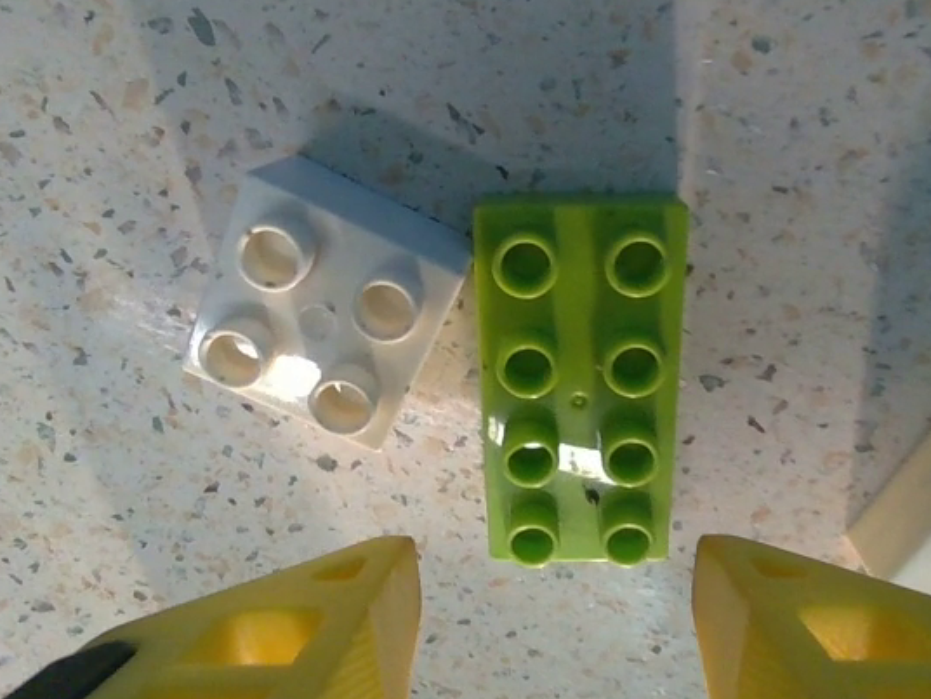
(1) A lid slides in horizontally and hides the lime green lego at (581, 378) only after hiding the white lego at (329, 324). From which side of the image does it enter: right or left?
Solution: left
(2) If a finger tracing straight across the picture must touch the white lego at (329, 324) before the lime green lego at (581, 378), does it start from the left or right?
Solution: left
